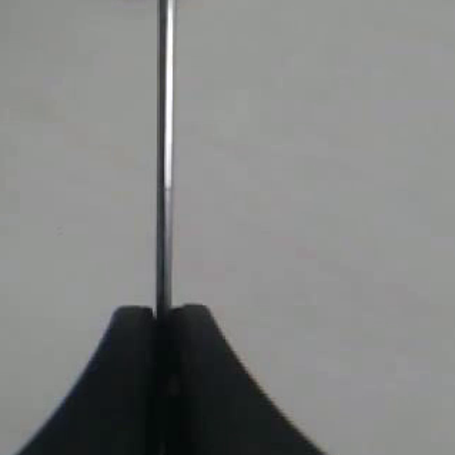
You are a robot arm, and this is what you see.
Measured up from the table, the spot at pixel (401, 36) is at 0 millimeters.
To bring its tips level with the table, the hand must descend 139 millimeters.
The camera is 257 millimeters above the table.
